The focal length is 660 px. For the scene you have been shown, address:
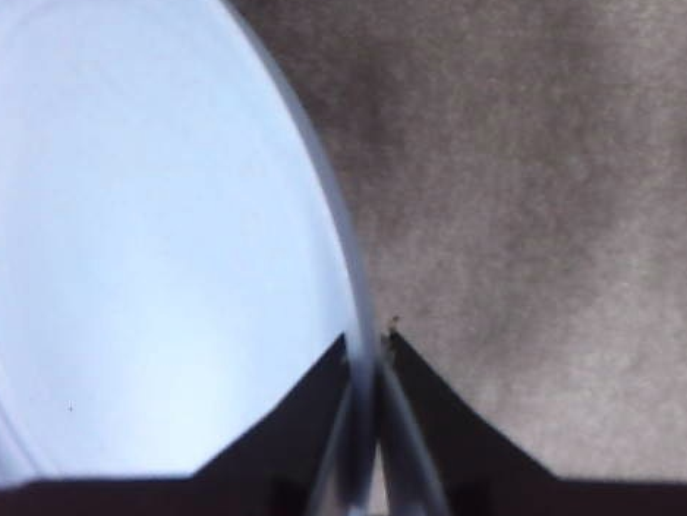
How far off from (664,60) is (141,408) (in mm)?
186

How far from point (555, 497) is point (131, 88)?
14.6cm

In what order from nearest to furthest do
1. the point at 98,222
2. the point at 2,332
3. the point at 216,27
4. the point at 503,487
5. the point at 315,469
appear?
1. the point at 503,487
2. the point at 315,469
3. the point at 216,27
4. the point at 98,222
5. the point at 2,332

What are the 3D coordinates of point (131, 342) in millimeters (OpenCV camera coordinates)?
(-62, 25, 199)

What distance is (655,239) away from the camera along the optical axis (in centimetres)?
19.6

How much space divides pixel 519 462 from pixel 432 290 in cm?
14.2

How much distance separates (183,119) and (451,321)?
0.368 feet

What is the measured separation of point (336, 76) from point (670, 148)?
0.375ft

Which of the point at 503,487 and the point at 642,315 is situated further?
the point at 642,315

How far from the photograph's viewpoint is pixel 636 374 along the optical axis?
0.656 feet

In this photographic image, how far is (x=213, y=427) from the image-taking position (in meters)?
0.182

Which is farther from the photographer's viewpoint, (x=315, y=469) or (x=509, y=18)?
(x=509, y=18)

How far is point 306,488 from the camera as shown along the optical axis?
0.257ft

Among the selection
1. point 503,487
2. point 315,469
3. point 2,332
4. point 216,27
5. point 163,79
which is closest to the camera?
point 503,487

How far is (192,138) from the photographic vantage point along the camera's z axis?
16.2cm

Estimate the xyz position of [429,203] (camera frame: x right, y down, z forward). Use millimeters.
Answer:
(30, -19, 224)

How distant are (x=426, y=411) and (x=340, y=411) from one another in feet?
0.042

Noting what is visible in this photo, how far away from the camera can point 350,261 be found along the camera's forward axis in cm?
12.3

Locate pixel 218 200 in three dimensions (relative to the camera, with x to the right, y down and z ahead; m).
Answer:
(-0.031, -0.014, 0.164)

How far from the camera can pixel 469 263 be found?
21.9cm

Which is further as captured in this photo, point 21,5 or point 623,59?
point 623,59

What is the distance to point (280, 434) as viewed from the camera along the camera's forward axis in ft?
0.300

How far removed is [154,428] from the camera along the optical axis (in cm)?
19.6
